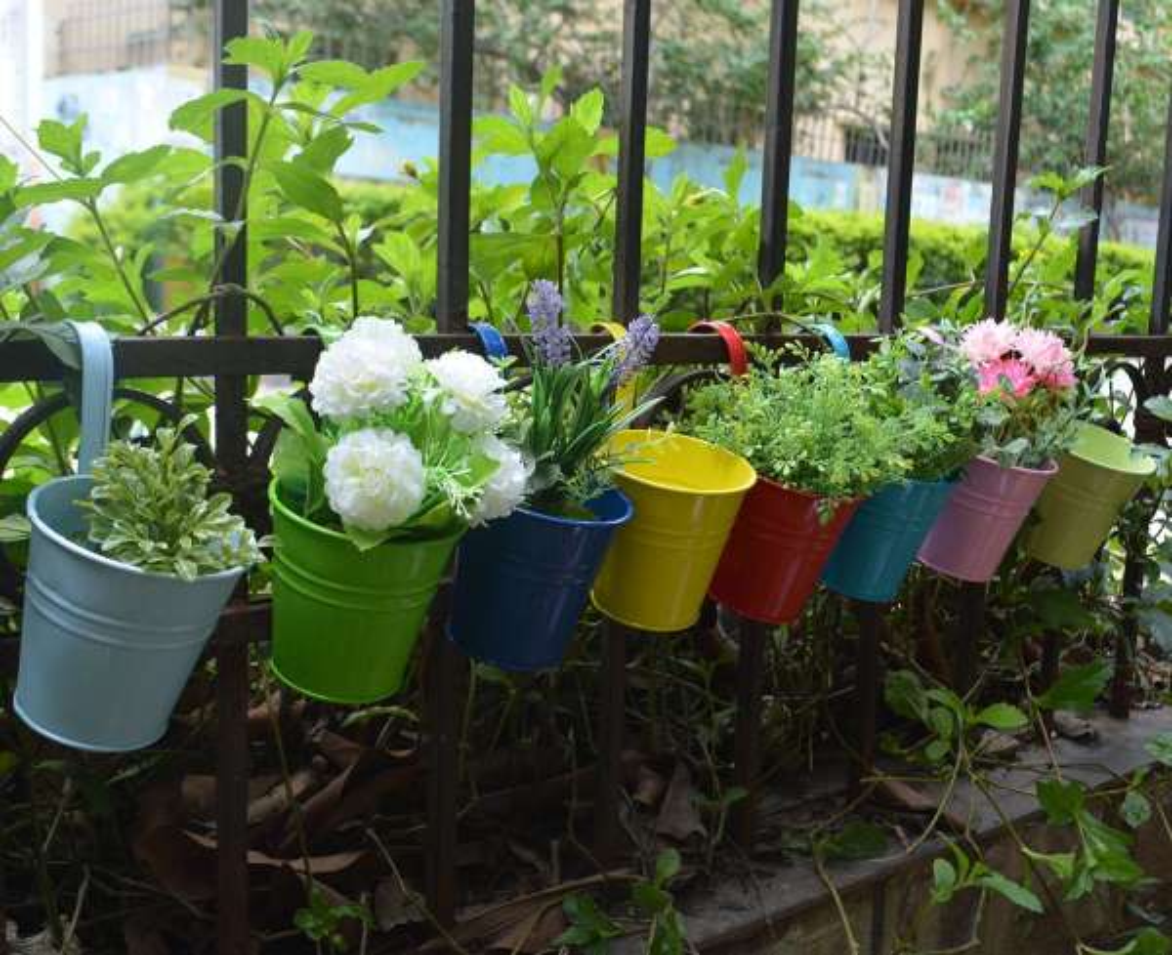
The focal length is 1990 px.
<question>Could you tell me the width of the light blue bucket located at <104, 608>, in meters?</question>
<answer>0.11</answer>
<question>length the light blue bucket located at <104, 608> please
(Unit: meters)</question>
<answer>0.23</answer>
<question>Would you mind estimating how wide the green bucket located at <348, 608> is, in meters?</question>
<answer>0.09</answer>
<question>Out of the green bucket located at <348, 608> and the red bucket located at <776, 553>, which one is the farther away?</question>
<answer>red bucket</answer>
